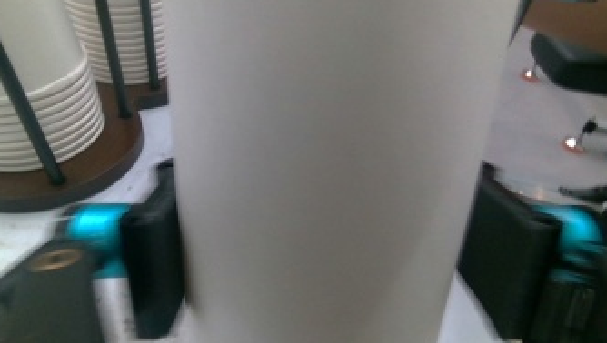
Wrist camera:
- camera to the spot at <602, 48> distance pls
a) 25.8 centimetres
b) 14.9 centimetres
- a)
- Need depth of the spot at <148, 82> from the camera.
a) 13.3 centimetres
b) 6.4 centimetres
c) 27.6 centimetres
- c)
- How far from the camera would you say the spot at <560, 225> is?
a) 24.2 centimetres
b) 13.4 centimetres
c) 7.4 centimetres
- c)
